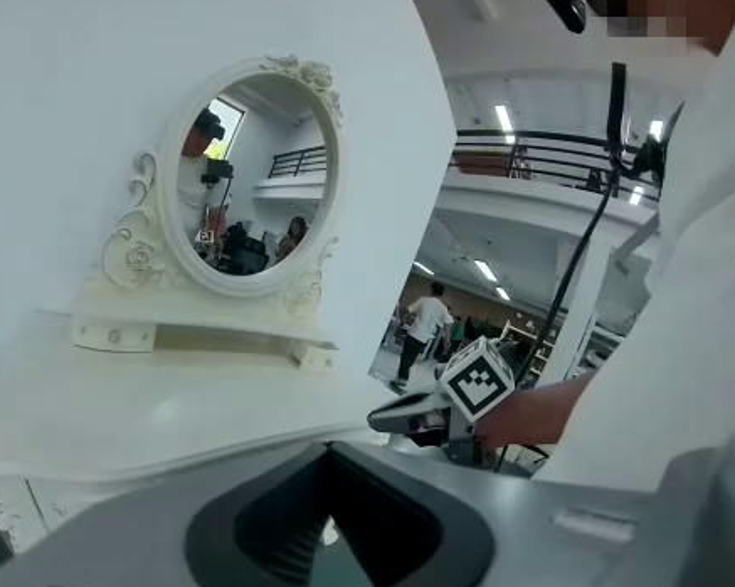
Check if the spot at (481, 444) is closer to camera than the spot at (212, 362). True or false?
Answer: True.
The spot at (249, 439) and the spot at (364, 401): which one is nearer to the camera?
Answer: The spot at (249, 439).
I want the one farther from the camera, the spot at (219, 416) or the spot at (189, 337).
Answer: The spot at (189, 337).
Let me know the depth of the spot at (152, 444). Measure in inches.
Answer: About 9.2 in.
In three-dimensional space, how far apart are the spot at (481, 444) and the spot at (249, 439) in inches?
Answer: About 14.1 in.
